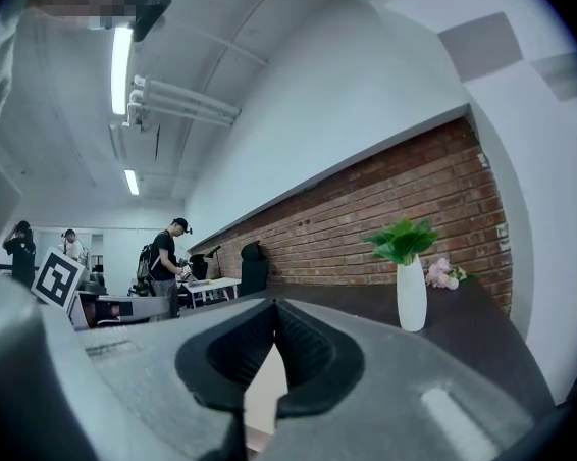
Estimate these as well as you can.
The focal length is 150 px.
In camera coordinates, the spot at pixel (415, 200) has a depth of 63.3 centimetres.
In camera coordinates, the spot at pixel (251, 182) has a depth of 140.6 centimetres.
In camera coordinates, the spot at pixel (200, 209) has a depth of 280.4 centimetres.
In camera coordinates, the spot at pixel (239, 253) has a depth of 188.0 centimetres.
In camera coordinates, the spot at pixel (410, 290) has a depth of 32.9 centimetres.
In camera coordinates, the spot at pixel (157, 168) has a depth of 269.9 centimetres.
